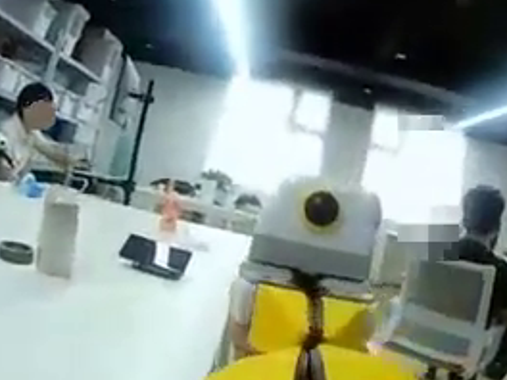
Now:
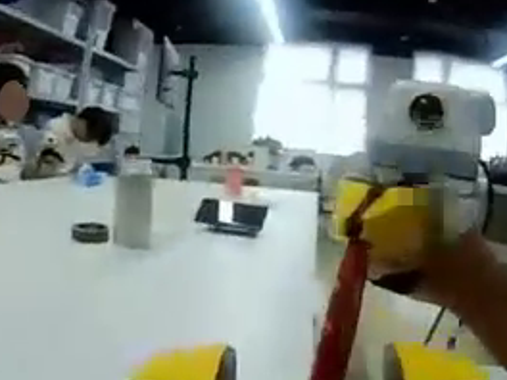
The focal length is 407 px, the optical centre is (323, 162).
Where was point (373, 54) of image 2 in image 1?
[335, 102]
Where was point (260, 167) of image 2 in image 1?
[205, 201]
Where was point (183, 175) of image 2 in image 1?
[126, 199]
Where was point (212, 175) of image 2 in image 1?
[155, 203]
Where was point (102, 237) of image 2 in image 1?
[26, 258]
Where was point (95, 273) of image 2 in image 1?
[13, 295]
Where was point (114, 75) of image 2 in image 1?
[77, 83]
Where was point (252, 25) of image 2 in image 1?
[219, 56]
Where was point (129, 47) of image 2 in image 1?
[96, 57]
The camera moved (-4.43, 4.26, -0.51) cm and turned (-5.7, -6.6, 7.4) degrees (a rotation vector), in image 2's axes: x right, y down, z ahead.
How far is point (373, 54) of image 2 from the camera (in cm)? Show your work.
Same point in image 1: (335, 102)
Lens distortion: small
Corrected for the turn = (335, 102) rotated by (5.7, 6.6, -7.4) degrees = (372, 55)
Parallax in x = 372 - 373 = -1 px, too small to triangulate
Depth by eye: about 534.9 cm
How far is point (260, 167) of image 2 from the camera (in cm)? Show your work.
Same point in image 1: (205, 201)
Lens distortion: small
Corrected for the turn = (205, 201) rotated by (5.7, 6.6, -7.4) degrees = (258, 171)
Parallax in y = 171 - 167 = 4 px, too small to triangulate
Depth by eye: about 359.6 cm
